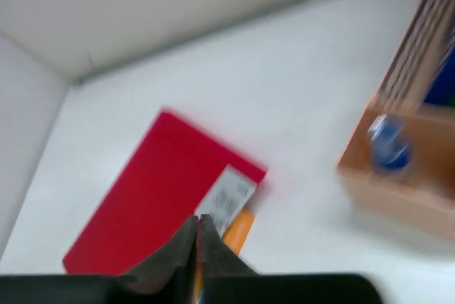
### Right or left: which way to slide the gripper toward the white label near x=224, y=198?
Right

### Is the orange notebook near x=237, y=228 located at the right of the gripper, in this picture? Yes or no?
Yes

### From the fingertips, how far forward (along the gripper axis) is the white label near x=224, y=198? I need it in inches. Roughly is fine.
5 inches

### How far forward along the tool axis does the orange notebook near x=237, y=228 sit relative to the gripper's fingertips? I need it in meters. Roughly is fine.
0.10 meters

